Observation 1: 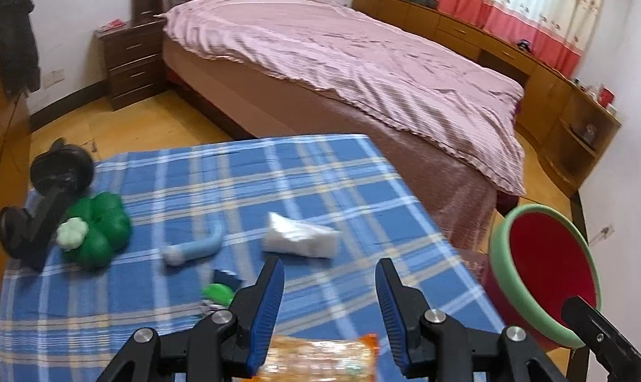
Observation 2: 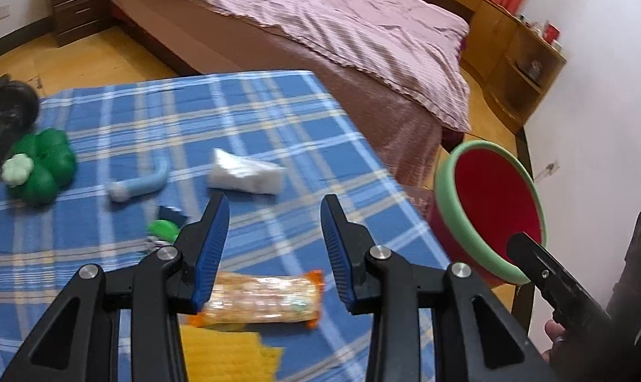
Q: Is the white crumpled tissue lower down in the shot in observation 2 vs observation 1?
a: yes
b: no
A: b: no
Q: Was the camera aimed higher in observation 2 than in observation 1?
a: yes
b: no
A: b: no
